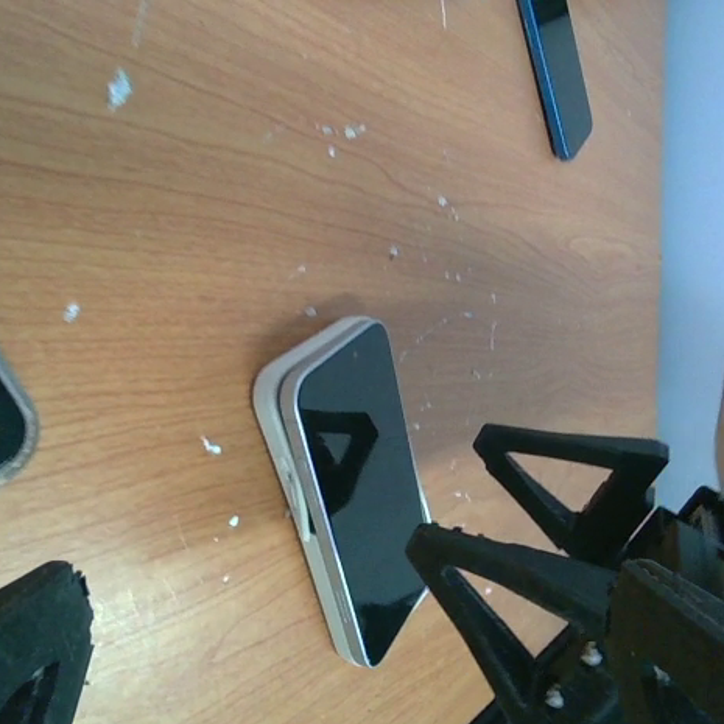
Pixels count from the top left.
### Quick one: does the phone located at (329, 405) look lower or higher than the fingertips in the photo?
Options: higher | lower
higher

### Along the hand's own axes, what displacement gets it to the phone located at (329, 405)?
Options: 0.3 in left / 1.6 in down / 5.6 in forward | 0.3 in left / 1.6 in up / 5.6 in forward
0.3 in left / 1.6 in down / 5.6 in forward

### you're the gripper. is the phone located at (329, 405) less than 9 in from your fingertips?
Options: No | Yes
Yes

